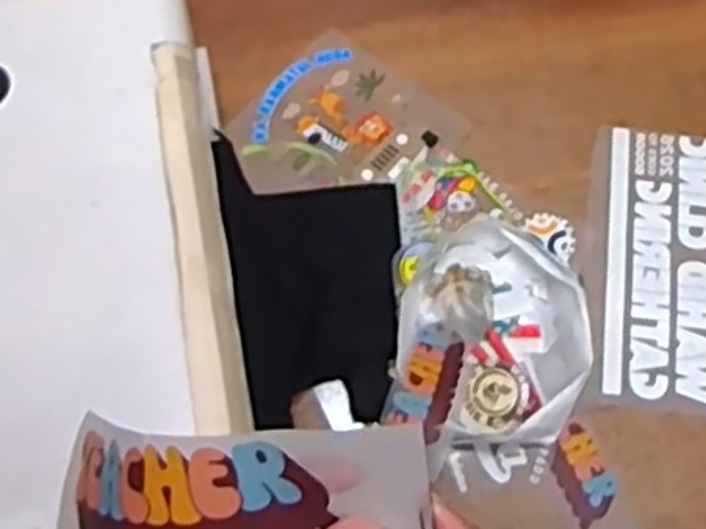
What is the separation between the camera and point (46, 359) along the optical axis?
69.4 centimetres

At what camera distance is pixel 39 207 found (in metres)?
0.734

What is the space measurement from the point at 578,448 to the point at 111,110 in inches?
19.26

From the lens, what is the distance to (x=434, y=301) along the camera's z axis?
85.8 cm

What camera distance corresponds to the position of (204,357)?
691mm

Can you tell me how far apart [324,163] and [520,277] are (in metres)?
0.222

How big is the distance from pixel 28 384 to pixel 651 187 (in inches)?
23.50

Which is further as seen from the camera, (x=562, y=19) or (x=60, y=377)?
(x=562, y=19)

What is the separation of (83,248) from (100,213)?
3.0cm

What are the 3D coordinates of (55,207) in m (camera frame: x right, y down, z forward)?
(-0.229, -0.044, 0.731)

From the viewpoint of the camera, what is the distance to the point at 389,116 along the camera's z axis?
0.948m

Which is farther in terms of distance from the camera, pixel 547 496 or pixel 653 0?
pixel 653 0

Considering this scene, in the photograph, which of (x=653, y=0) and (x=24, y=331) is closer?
(x=24, y=331)

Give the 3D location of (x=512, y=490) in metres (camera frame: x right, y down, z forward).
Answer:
(0.140, 0.198, 0.820)

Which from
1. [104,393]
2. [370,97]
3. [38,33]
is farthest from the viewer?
[370,97]

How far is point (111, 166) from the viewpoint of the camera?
739 millimetres

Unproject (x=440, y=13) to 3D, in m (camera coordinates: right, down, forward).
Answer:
(0.094, -0.269, 1.003)

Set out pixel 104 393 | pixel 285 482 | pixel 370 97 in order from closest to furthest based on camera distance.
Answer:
pixel 285 482
pixel 104 393
pixel 370 97

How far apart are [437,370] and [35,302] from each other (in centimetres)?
33.7

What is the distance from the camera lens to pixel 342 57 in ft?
3.201

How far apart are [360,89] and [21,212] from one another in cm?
37.4

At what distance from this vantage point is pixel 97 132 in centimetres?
74.7

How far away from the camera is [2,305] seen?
2.334 ft
